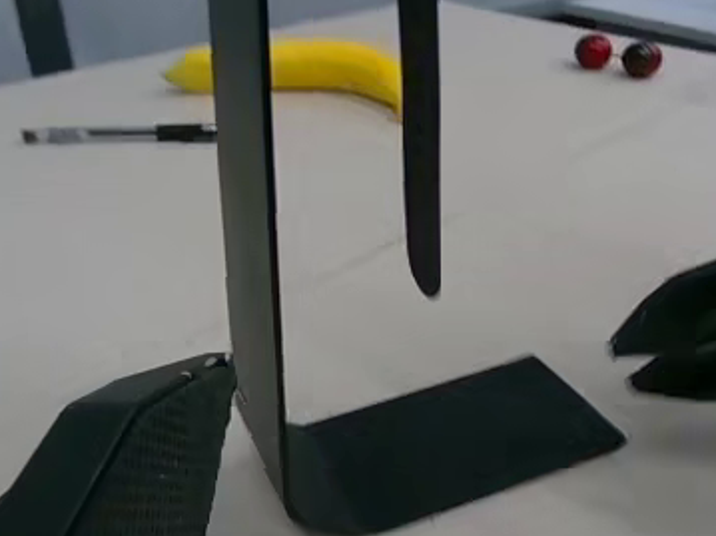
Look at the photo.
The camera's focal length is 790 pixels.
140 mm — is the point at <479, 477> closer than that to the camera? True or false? False
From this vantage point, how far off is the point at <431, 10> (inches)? 6.8 in
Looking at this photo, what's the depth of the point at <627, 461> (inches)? 9.6 in
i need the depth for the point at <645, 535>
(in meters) 0.216 m
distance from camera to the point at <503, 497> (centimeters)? 23.4 cm
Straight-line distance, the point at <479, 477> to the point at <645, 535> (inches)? 2.0 in
